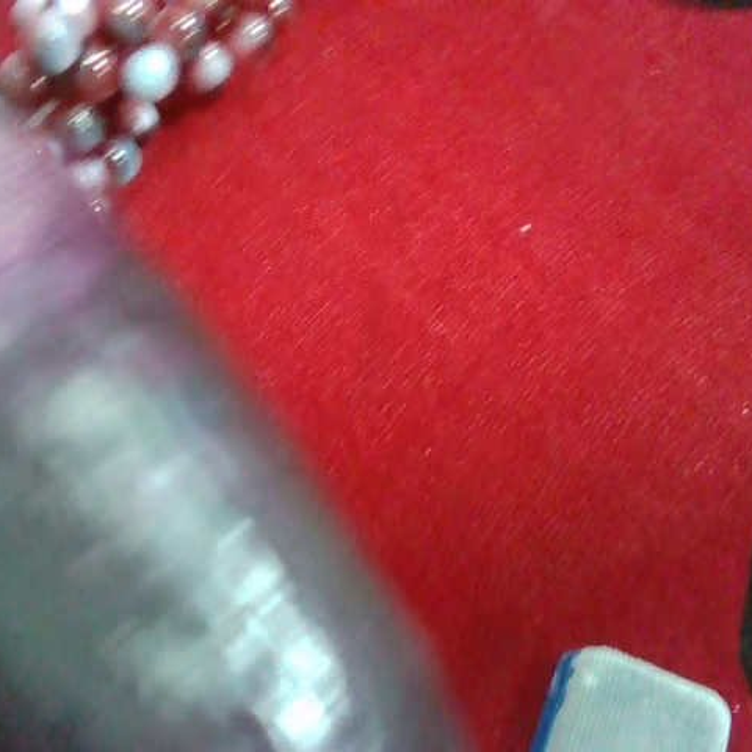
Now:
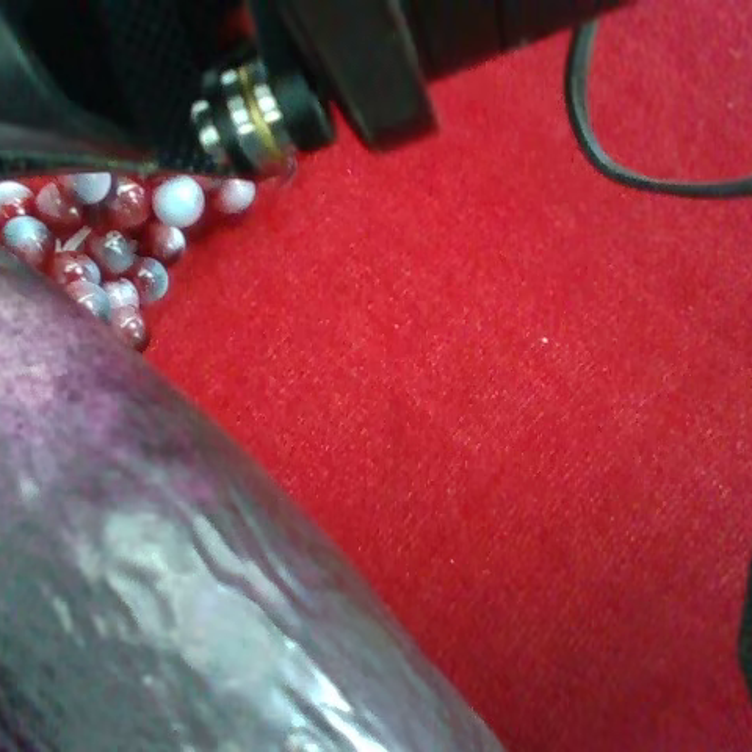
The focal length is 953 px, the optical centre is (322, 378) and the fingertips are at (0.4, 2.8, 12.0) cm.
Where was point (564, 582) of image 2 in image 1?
[539, 470]
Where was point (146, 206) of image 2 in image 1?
[116, 77]
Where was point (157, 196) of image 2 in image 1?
[128, 67]
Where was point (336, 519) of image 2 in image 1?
[310, 411]
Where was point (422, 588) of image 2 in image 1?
[397, 478]
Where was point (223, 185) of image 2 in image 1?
[196, 58]
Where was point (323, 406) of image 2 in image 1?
[298, 297]
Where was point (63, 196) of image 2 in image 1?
[29, 64]
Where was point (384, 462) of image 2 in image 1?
[360, 353]
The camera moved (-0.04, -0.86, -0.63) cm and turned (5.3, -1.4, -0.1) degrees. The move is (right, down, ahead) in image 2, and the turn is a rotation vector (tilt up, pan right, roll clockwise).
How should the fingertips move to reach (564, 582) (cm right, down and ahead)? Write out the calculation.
Match in image 1: (539, 470)
Lens distortion: small, but the point shifts too little to triangulate reliably
Depth by eye ≈ 35.7 cm
Right of the camera = (x - centre x) * depth / focal length = (564 - 322) * 35.7 / 953 = 9.1 cm
Down from the camera = (y - centre y) * depth / focal length = (582 - 378) * 35.7 / 953 = 7.6 cm
Offset = (right, down, depth) - fingertips = (9.1, 7.6, 35.7) - (0.4, 2.8, 12.0) = (8.7, 4.8, 23.7) cm
Between the fingers? no
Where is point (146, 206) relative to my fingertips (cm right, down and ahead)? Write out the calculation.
Match in image 1: (116, 77)
Lens distortion: small, but the point shifts too little to triangulate reliably
Depth by eye ≈ 34.5 cm
Right of the camera = (x - centre x) * depth / focal length = (146 - 322) * 34.5 / 953 = -6.4 cm
Down from the camera = (y - centre y) * depth / focal length = (206 - 378) * 34.5 / 953 = -6.2 cm
Offset = (right, down, depth) - fingertips = (-6.4, -6.2, 34.5) - (0.4, 2.8, 12.0) = (-6.8, -9.0, 22.5) cm
Between the fingers? no
